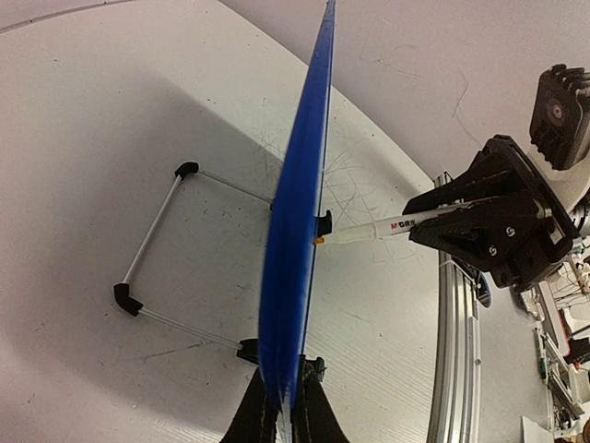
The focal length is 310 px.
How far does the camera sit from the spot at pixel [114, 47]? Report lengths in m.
Along the camera's viewing axis, the spot at pixel [114, 47] is 0.334 m out.
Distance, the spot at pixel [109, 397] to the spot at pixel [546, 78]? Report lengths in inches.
The actual distance between the spot at pixel [109, 397] and the spot at pixel [546, 78] is close to 12.5 in.
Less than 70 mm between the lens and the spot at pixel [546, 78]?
nope
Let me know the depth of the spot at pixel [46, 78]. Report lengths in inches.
The spot at pixel [46, 78] appears at a camera distance of 9.8 in.
